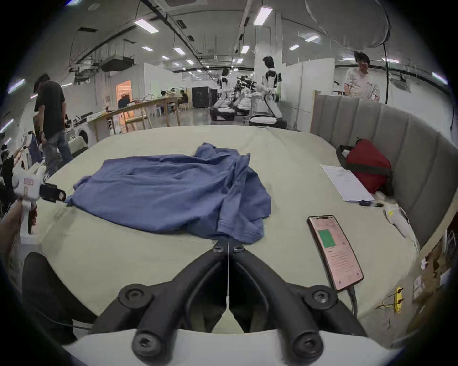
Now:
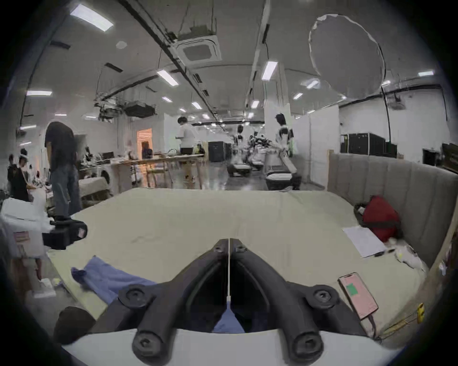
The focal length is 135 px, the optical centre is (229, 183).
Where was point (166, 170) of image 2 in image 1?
[145, 117]
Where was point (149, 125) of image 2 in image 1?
[128, 77]
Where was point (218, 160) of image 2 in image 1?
[202, 106]
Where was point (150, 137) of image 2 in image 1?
[129, 89]
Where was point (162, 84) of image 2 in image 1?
[140, 34]
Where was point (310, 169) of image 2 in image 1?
[297, 118]
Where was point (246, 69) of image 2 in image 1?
[237, 15]
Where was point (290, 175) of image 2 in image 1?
[274, 119]
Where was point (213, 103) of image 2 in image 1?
[198, 49]
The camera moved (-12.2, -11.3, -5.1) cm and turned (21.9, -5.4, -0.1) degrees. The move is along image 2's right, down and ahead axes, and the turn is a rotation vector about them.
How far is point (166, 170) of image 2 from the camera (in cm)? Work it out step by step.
In image 1: (145, 117)
Lens distortion: too large to triangulate
Depth by eye ~ 312.5 cm
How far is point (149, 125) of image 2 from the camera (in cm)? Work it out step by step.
In image 1: (128, 77)
Lens distortion: too large to triangulate
Depth by eye ~ 628.1 cm
